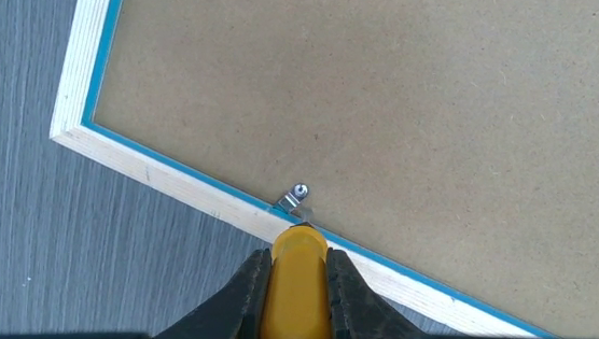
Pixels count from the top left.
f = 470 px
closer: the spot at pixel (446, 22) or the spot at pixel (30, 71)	the spot at pixel (446, 22)
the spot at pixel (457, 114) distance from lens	20.3 centimeters
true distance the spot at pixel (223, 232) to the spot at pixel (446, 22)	14.8 centimeters
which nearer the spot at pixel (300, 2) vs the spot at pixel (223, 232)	the spot at pixel (300, 2)
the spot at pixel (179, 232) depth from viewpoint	25.3 centimeters
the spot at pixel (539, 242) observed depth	20.6 centimeters
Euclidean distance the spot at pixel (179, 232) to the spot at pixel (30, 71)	11.7 centimeters
